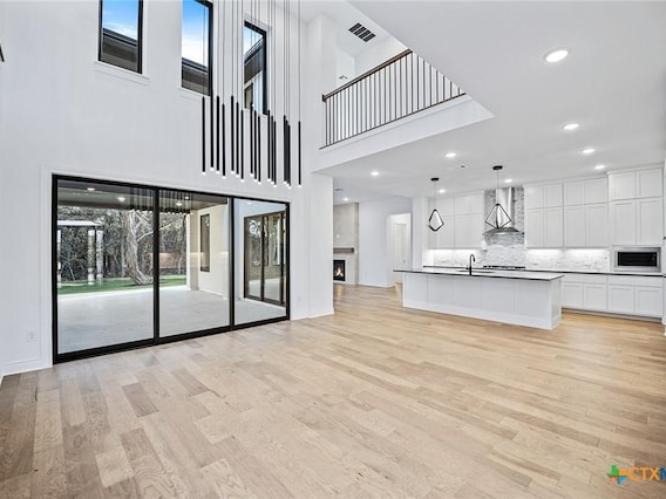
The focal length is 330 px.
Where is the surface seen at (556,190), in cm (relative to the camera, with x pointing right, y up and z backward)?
(480, 128, -710)

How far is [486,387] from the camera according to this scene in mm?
3098

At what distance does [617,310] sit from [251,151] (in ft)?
23.4

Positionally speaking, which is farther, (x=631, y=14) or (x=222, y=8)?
(x=222, y=8)

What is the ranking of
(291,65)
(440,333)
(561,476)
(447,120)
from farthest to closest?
(291,65) → (440,333) → (447,120) → (561,476)

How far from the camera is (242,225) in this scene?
18.1ft

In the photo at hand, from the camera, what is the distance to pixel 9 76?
3.48 metres

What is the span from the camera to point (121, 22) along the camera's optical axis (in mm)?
4371

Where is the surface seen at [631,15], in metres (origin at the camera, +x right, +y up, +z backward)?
(1.93, 1.52, -2.14)

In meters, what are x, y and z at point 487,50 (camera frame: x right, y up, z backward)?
(1.19, 1.54, -2.56)

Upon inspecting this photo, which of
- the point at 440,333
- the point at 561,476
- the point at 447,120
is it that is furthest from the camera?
the point at 440,333

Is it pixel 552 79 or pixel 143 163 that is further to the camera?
pixel 143 163

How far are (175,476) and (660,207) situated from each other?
7920mm

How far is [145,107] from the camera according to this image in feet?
14.3

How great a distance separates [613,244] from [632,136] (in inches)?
104

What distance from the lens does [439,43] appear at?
2.50 m

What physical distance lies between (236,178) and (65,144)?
83.2 inches

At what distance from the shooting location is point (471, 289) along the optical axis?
6288 mm

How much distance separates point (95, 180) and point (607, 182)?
865 cm

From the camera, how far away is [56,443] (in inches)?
87.8

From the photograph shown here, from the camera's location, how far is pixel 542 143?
471 cm

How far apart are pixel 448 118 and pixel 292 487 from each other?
4032 millimetres

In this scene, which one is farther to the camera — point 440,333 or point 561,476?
point 440,333
